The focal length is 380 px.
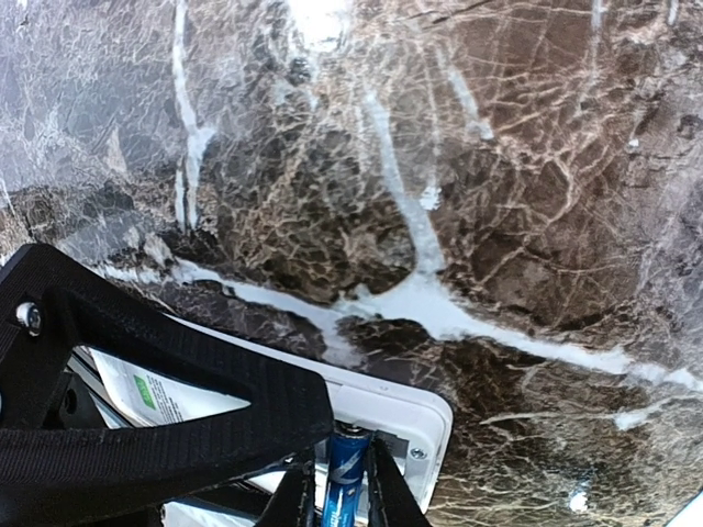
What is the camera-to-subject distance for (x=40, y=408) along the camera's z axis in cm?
5.5

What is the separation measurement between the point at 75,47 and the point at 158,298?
97 mm

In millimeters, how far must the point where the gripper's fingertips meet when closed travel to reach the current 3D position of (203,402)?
42

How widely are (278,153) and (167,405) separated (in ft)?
0.29

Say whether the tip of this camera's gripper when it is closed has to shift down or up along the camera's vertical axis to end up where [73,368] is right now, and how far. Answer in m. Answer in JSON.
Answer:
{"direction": "down", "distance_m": 0.019}

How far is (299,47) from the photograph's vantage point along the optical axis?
0.07 metres

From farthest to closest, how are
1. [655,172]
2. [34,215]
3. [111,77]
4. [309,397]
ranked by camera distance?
[34,215]
[111,77]
[309,397]
[655,172]

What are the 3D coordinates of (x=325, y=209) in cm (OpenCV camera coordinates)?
(-0.3, -1.2, 7.9)

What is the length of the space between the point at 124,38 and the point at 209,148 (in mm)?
49

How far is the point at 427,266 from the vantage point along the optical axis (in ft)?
0.24

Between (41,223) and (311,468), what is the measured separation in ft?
0.60

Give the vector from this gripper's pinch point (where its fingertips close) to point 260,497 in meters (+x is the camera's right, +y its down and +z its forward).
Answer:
(-0.030, 0.033, 0.023)

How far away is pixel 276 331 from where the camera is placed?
0.327 feet

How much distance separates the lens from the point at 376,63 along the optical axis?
62 mm

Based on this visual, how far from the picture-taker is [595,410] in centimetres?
6.8

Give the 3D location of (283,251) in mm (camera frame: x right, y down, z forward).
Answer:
(-13, -3, 88)

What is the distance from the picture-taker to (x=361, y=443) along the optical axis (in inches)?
3.36

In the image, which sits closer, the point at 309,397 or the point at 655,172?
the point at 655,172

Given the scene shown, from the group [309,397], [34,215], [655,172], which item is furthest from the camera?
[34,215]

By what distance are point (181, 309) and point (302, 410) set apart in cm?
6.7

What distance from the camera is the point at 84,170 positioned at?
0.12 meters

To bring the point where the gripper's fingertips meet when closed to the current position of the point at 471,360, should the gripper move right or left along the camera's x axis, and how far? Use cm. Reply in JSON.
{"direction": "right", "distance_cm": 2.8}

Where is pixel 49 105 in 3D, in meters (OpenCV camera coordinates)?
(-0.120, -0.065, 0.113)

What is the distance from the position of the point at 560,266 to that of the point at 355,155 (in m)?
0.04

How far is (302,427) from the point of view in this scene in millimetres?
65

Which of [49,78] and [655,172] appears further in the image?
[49,78]

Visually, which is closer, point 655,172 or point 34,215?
point 655,172
